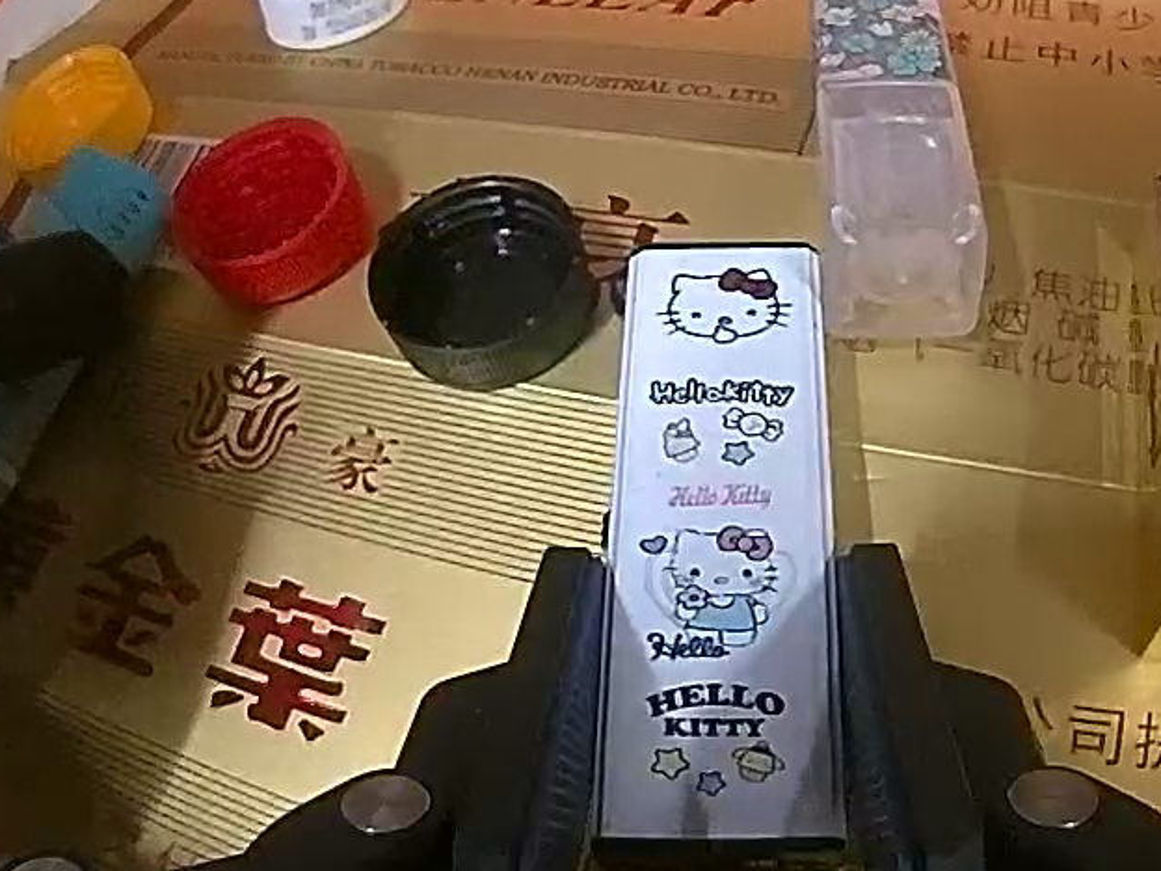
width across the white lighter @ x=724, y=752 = 2.4cm.
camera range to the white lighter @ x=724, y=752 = 10.7cm.
